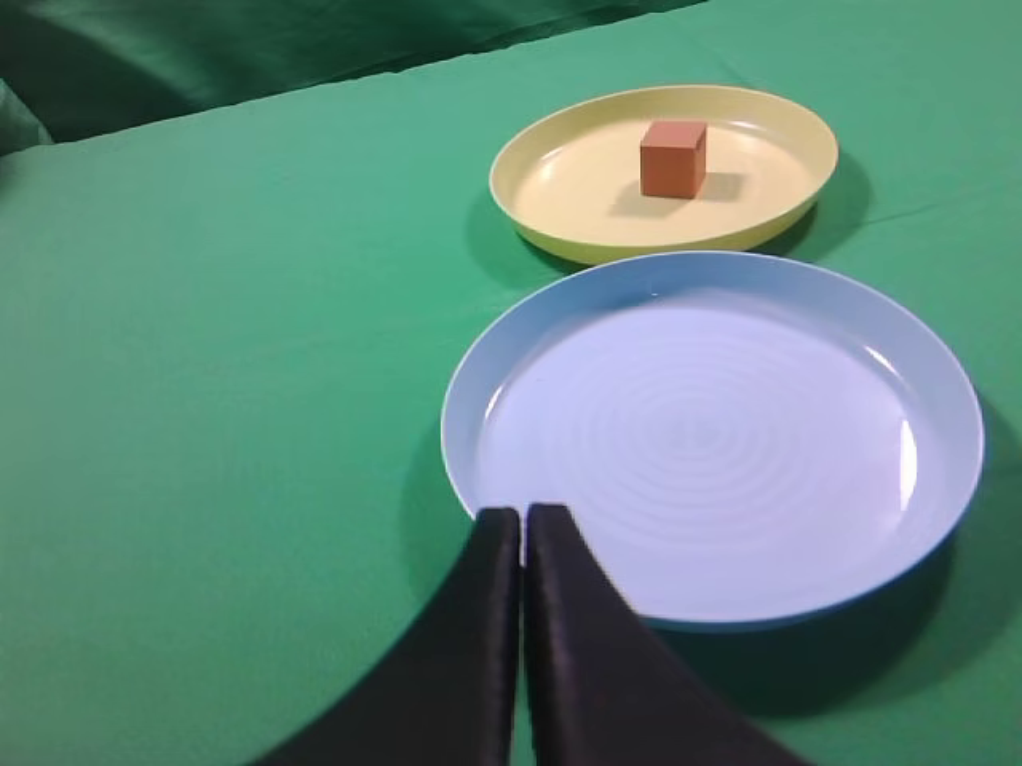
The cube block: how wide (centimeters)? A rough figure will do.
Answer:
4 cm
Judging from the image, how far is the cube block at (673, 160) from the yellow plate at (561, 224) (centimeters)? A rough figure will do.
Answer:
7 cm
